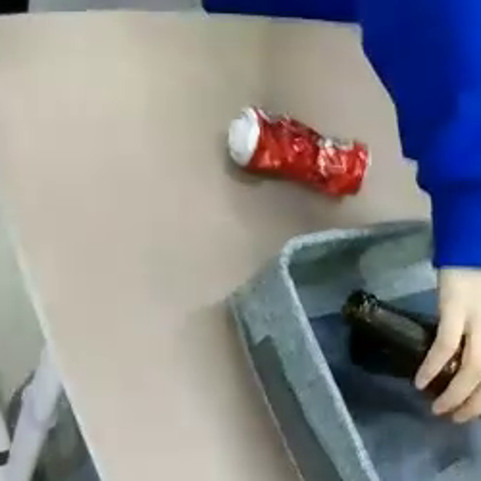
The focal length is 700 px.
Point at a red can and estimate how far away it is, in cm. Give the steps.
Pixel: (299, 151)
Edges: (227, 132), (366, 173)
Span in the image = √((366 − 227)² + (173 − 132)²) = 145 px
Actual span ≈ 13.2 cm
Distance from the camera = focal length × actual span / span in the image = 700 × 13.2 / 145 = 63.7 cm
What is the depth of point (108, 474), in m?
0.434
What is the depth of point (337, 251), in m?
0.534
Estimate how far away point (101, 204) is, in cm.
52.4
